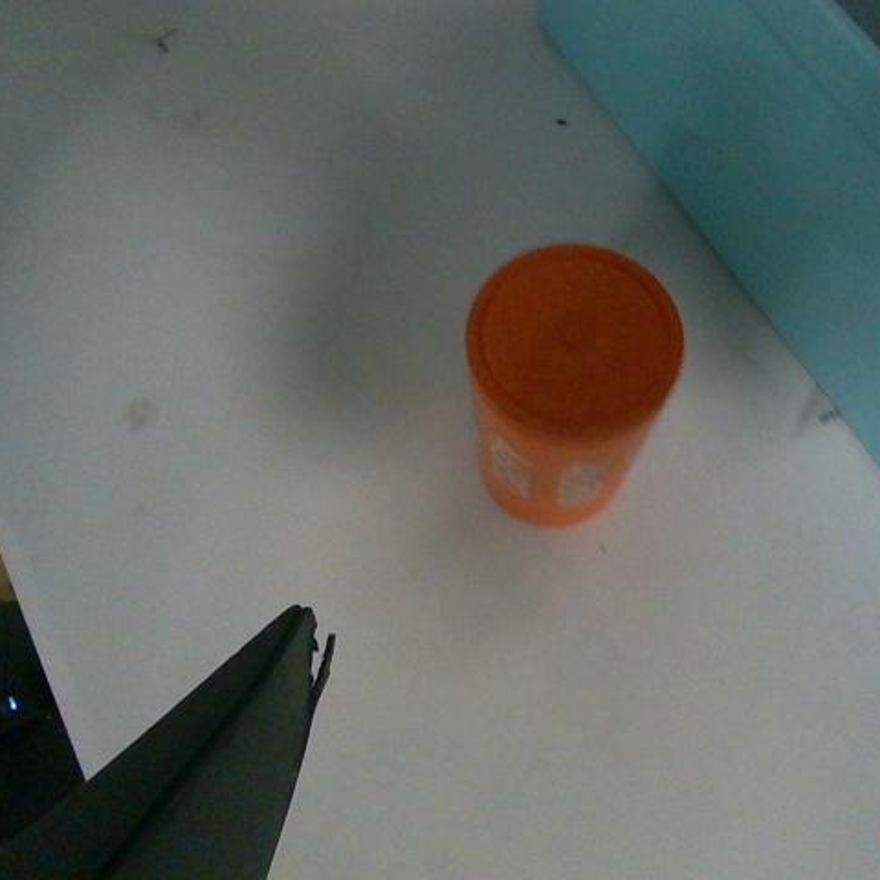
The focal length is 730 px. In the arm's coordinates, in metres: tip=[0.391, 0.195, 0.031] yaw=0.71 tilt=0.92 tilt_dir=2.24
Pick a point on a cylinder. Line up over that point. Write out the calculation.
Cylinder: at (572, 376)
Spot straight below the gripper: (527, 686)
Error right in the image ~ 0.003 m
Error up in the image ~ 0.054 m
Image right, in the arm's axes = (cos(yaw), sin(yaw)) = (cos(0.71), sin(0.71)) = (0.758, 0.652)
Image up, in the arm's axes = (-sin(yaw), cos(yaw)) = (-0.652, 0.758)
Move = error right * image right + error up * image up = 0.003 * (0.758, 0.652) + 0.054 * (-0.652, 0.758) = (-0.033, 0.043) m
Goal = tip + move = (0.391, 0.195) + (-0.033, 0.043) = (0.358, 0.238) m
Length of the move = sqrt((-0.033)**2 + 0.043**2) = 0.054 m
Lined up before the move (within 0.02 m)? 0.054 >= 0.02, so no
